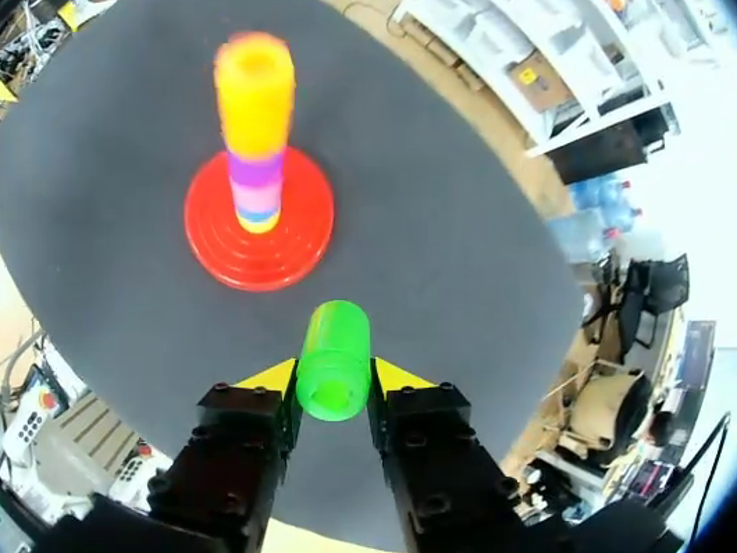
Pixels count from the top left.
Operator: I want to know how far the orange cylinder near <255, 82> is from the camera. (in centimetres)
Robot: 8.9
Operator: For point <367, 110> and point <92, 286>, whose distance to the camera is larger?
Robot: point <367, 110>
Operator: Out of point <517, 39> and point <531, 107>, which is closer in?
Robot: point <517, 39>
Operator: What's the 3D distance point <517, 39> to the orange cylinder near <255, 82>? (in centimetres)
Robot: 164.8
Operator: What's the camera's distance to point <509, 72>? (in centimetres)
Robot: 117.6
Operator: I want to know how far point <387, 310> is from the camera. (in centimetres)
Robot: 37.2
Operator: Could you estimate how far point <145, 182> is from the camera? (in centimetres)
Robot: 26.7
